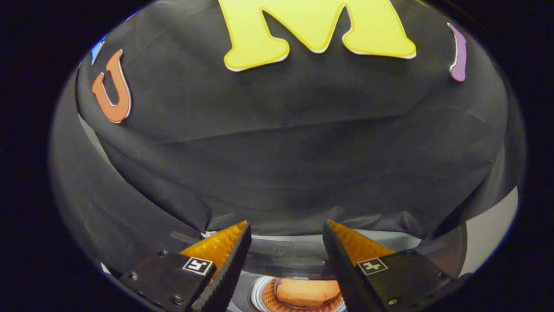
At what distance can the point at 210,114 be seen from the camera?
1.176 feet

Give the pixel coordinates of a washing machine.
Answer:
(285, 259)

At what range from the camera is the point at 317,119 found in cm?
34.4

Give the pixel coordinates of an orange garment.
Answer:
(307, 292)

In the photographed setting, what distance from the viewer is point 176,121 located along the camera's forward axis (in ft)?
1.25

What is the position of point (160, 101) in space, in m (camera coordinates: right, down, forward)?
(-0.327, -0.173, 0.330)

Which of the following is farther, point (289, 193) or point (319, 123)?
point (289, 193)

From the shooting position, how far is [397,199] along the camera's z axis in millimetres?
621

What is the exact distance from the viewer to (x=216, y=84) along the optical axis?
0.30 meters

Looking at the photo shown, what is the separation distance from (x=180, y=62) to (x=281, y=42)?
0.23 meters

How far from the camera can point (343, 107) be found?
30.8cm

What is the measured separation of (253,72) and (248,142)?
0.21 meters

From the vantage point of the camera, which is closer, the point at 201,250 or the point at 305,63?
the point at 201,250

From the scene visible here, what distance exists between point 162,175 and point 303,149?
0.68 metres

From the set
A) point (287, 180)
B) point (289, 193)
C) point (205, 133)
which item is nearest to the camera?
point (205, 133)

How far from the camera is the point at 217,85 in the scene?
0.30 metres

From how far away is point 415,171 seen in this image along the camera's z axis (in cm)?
45.3

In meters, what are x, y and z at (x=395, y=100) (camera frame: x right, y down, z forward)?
(0.262, -0.147, 0.269)

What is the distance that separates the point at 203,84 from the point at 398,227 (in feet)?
4.25
